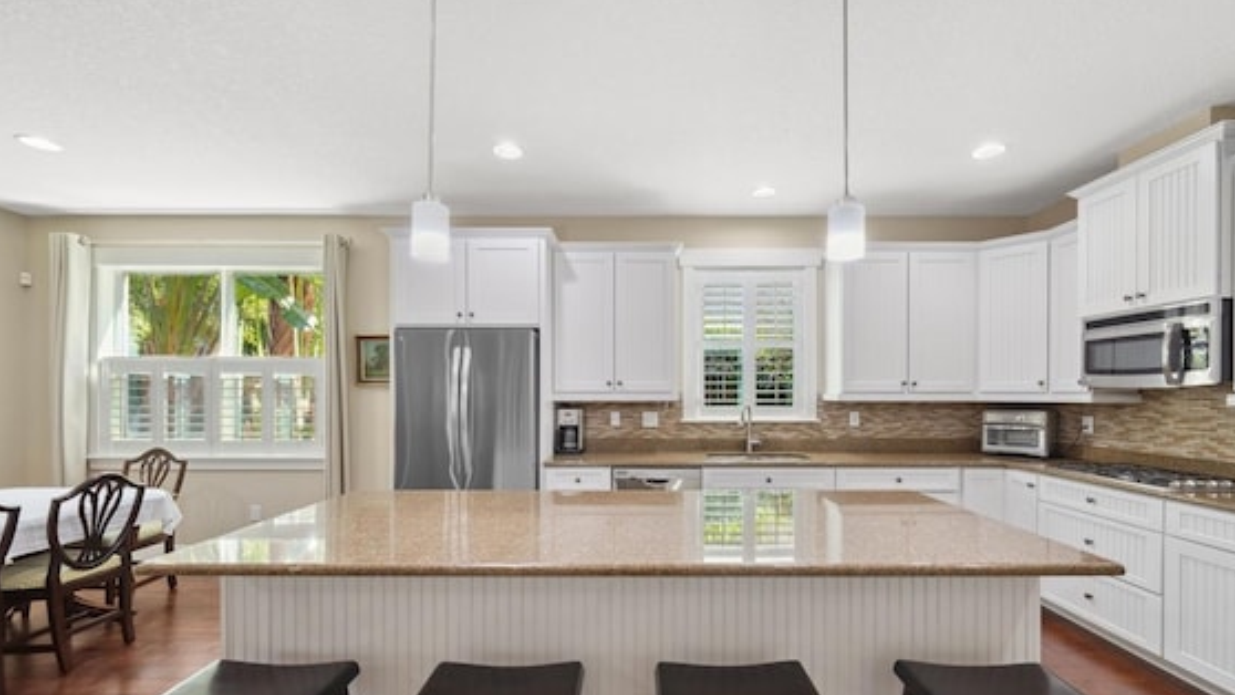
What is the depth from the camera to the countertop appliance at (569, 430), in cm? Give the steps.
Edge pixels: (569, 406), (569, 454)
Real size across the view ~ 34.2 cm
Size in the image = 454 - 406 = 48 px
Focal length ~ 680 px
Distance from the camera = focal length * real size / size in the image = 680 * 34.2 / 48 = 484.5 cm
